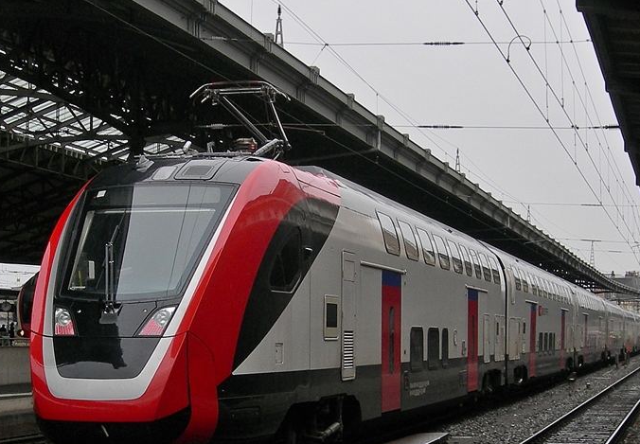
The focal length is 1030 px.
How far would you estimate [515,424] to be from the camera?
64.9ft

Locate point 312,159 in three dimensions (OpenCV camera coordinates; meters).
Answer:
(-0.22, -1.78, 29.63)

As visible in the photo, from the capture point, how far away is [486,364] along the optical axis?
20893mm

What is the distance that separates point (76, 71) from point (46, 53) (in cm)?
87

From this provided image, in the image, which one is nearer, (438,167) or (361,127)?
(361,127)

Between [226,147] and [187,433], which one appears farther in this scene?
[226,147]

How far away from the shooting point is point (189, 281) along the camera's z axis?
30.2 ft

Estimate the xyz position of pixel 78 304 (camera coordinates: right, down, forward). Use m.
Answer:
(-2.24, 0.76, 9.38)

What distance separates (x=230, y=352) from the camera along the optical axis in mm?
9464

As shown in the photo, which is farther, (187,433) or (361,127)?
(361,127)

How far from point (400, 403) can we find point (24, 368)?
36.5 feet

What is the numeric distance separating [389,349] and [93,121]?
806 inches

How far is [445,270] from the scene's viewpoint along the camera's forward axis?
57.3 ft

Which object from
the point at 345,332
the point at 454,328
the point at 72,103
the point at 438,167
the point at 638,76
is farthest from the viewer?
the point at 438,167

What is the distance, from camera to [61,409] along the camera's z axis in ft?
29.6

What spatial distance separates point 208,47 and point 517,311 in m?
9.79

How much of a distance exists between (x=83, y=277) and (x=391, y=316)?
5534mm

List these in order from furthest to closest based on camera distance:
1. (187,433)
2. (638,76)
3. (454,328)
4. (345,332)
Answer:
(454,328)
(638,76)
(345,332)
(187,433)

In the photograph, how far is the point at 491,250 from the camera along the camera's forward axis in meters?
23.7

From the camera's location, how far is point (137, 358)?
8908 mm

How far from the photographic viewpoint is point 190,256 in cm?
938

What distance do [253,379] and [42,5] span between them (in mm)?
9847

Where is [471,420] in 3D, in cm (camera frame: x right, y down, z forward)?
(300, 394, 2052)
